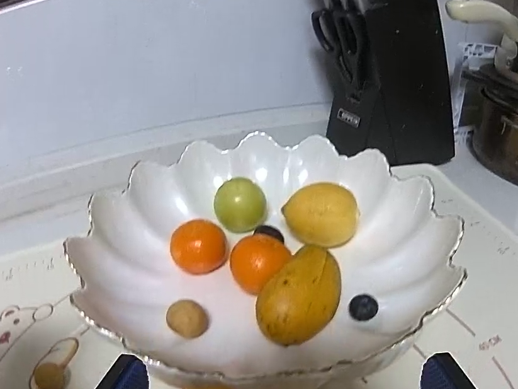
Q1. What depth does the camera see the small tan fruit @ <187, 318> at? (Unit: millimetres)
A1. 250 mm

Q2. Can you estimate how wide the lemon actually is? (Unit: millimetres)
A2. 61 mm

Q3. What's the mango's width? (Unit: millimetres)
A3. 48 mm

Q4. Which one is closer up, the black knife block or the lemon?
A4. The lemon

Q5. Which is nearer to the camera, would you say: the mango or the white scalloped bowl?
A5. The mango

Q6. If you measured from the camera, would the loose tan fruit @ <50, 376> or the green fruit @ <239, 204> be closer?
A6. The loose tan fruit

